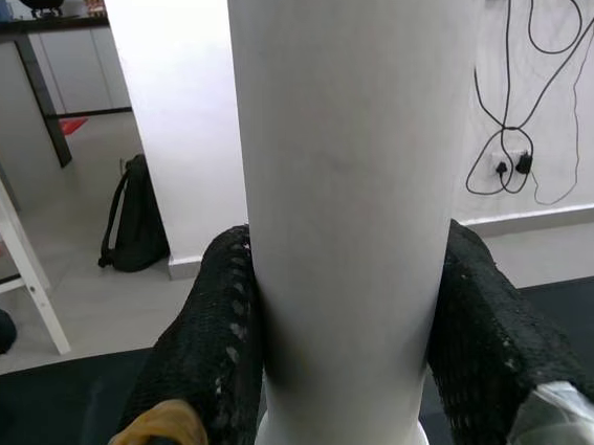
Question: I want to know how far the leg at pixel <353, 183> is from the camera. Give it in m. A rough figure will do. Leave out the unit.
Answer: 0.06

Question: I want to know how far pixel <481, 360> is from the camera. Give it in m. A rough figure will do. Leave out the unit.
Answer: 0.06

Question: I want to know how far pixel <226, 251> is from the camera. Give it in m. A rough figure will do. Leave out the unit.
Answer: 0.08

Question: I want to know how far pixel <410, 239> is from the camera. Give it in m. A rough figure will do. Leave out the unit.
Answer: 0.06

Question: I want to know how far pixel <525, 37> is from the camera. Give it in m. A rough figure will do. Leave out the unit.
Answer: 1.18

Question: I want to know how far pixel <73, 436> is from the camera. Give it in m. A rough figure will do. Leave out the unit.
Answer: 0.21

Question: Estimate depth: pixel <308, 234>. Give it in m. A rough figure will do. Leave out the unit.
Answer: 0.06

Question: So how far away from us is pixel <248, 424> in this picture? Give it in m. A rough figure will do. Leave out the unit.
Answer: 0.06

